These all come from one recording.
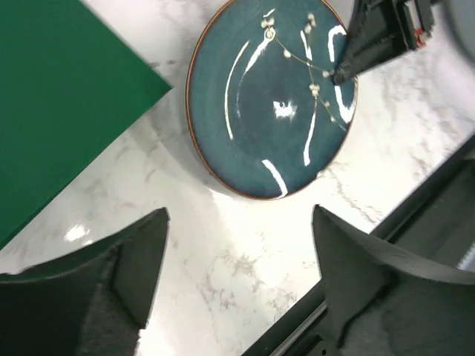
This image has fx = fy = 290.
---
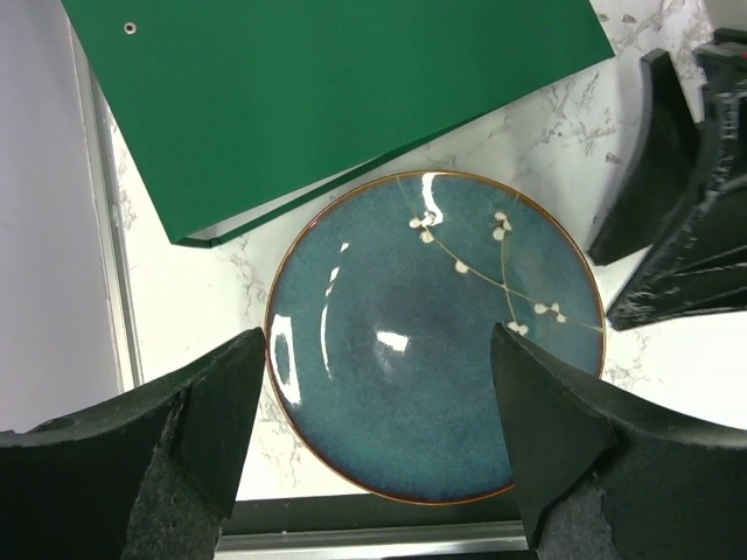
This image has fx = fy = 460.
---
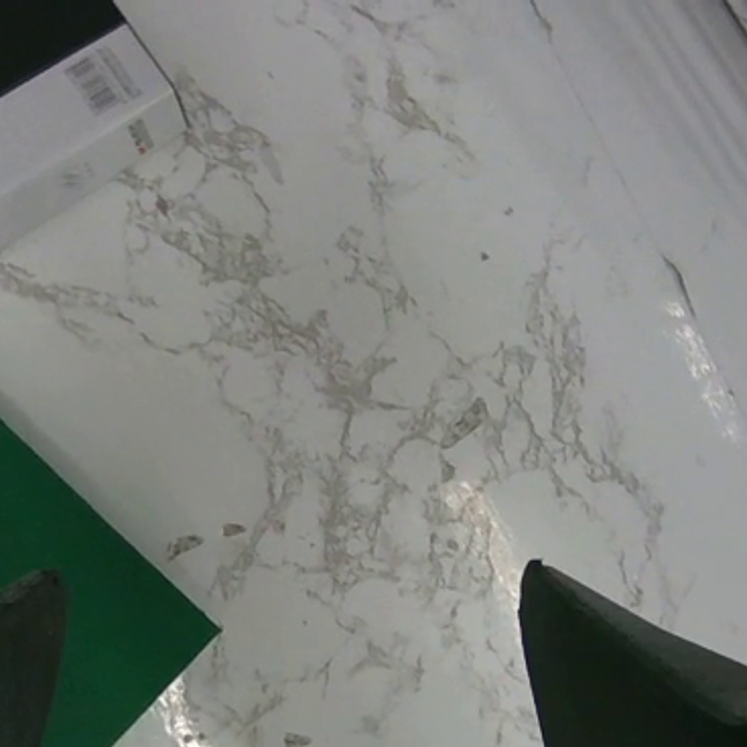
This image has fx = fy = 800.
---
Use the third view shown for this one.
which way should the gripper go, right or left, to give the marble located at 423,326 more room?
left
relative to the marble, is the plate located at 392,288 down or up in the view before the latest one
down
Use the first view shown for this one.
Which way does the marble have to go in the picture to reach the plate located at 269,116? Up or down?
up
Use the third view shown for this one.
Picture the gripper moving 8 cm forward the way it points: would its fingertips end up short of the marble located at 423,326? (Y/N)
Y
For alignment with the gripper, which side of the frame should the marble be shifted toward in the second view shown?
left
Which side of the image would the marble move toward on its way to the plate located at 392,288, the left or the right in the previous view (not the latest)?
left
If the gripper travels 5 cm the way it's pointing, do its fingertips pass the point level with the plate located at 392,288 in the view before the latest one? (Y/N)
N
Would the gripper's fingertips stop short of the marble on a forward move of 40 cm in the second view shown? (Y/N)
N
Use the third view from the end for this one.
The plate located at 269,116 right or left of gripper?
right
